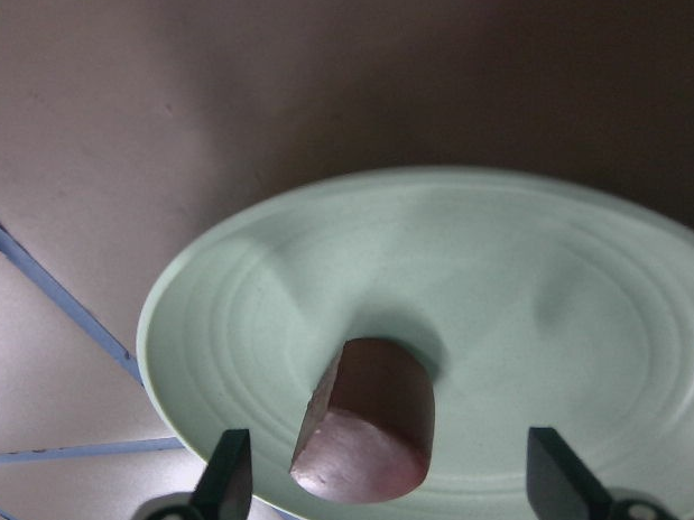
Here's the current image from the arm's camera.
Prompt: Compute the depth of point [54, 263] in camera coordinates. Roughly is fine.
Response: Point [54, 263] sits about 18 centimeters away.

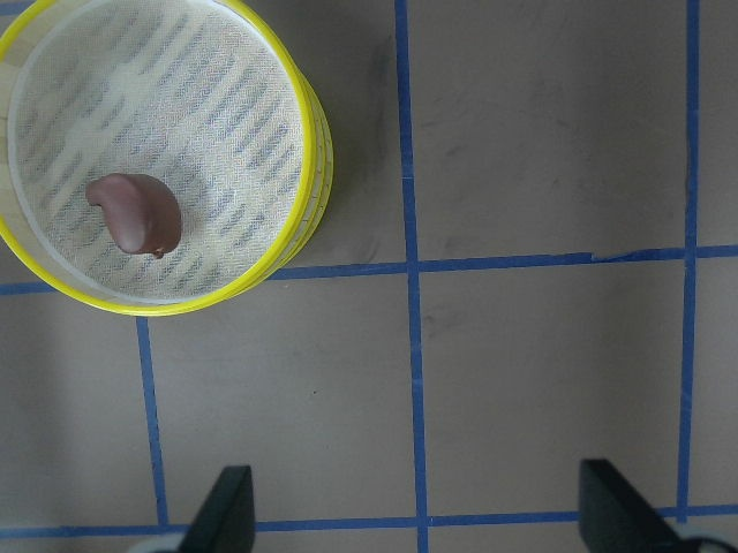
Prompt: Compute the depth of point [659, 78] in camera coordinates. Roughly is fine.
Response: Point [659, 78] sits about 44 centimeters away.

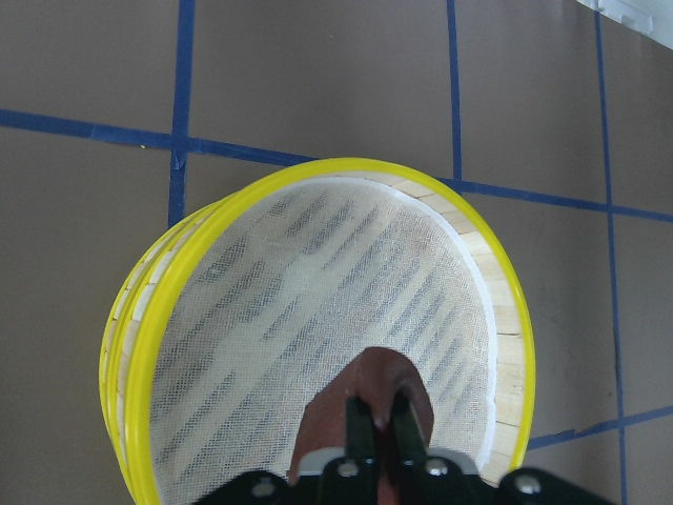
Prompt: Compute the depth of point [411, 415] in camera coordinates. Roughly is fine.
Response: Point [411, 415] sits about 14 centimeters away.

